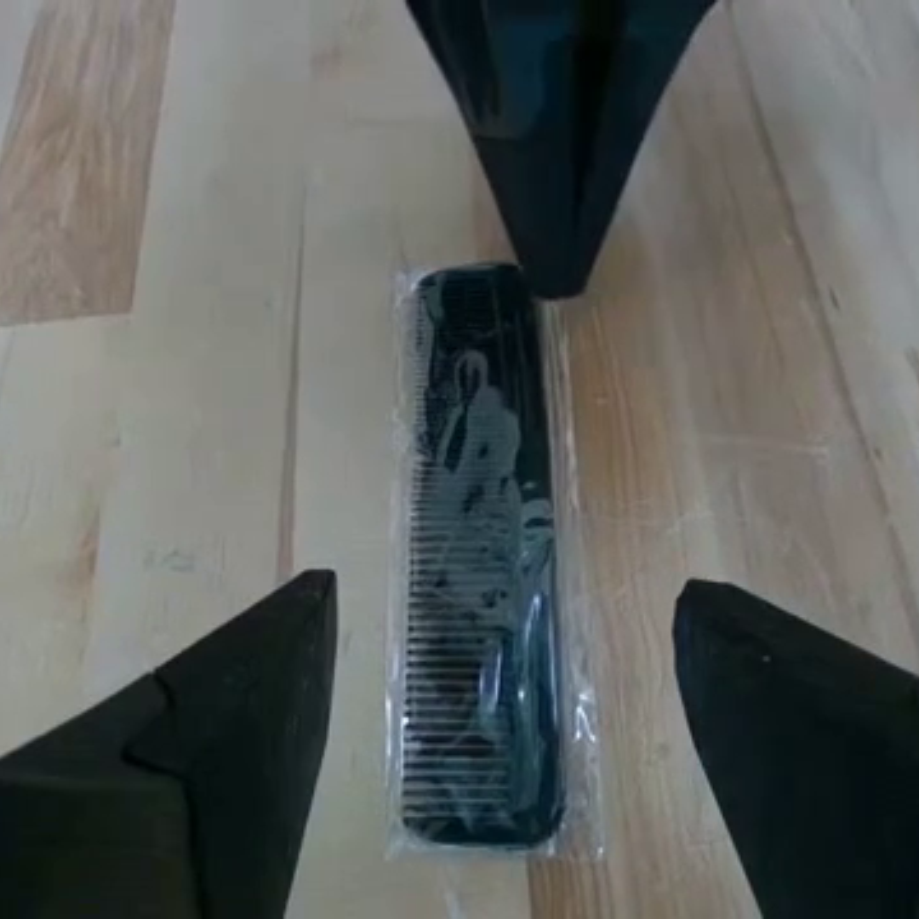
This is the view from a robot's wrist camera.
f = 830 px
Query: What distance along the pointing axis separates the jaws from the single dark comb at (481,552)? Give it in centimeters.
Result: 5.6 centimetres
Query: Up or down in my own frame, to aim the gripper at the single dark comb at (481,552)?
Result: down
